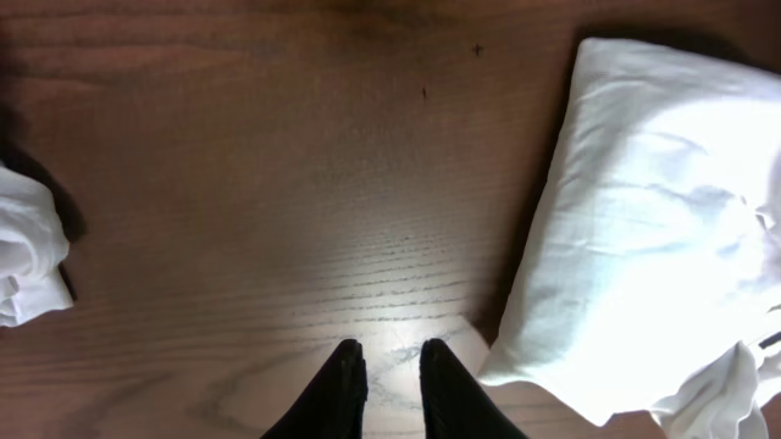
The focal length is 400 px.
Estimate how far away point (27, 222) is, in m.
0.209
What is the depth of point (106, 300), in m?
0.247
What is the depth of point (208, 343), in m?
0.257
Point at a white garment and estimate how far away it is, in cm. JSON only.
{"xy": [647, 288], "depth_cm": 20.7}
